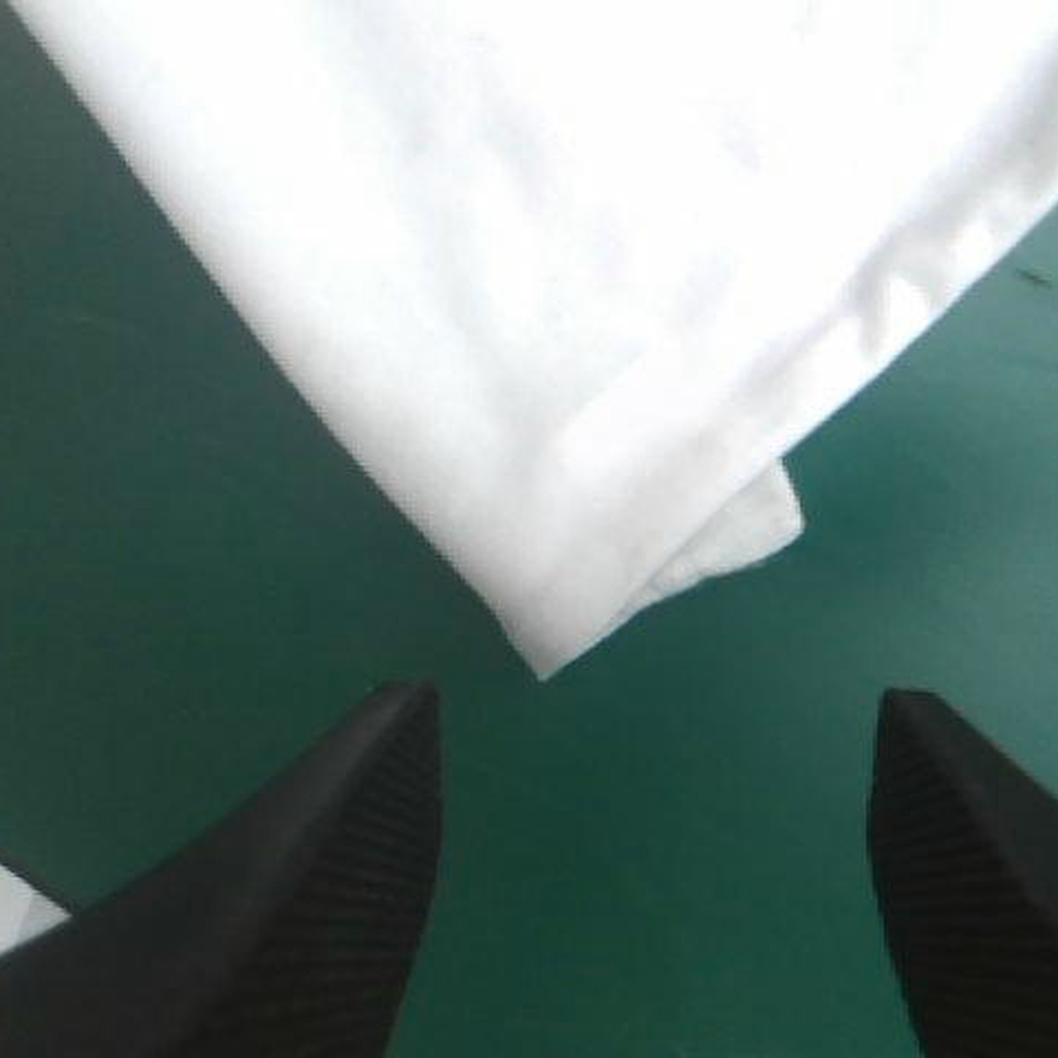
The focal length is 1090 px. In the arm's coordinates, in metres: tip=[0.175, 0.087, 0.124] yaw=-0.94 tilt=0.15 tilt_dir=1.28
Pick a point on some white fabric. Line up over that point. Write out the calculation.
White fabric: pixel (569, 254)
Where the gripper would land: (678, 620)
Gap right in the image ≈ -0.016 m
Gap up in the image ≈ 0.054 m
Image right, in the arm's axes = (cos(yaw), sin(yaw)) = (cos(-0.94), sin(-0.94)) = (0.590, -0.808)
Image up, in the arm's axes = (-sin(yaw), cos(yaw)) = (0.808, 0.590)
Move = gap right × image right + gap up × image up = -0.016 × (0.590, -0.808) + 0.054 × (0.808, 0.590) = (0.034, 0.045) m
New position = tip + move = (0.175, 0.087) + (0.034, 0.045) = (0.209, 0.132) m
Length of the move = √(0.034² + 0.045²) = 0.056 m
Lined up already (within 0.02 m)? 0.056 ≥ 0.02, so no
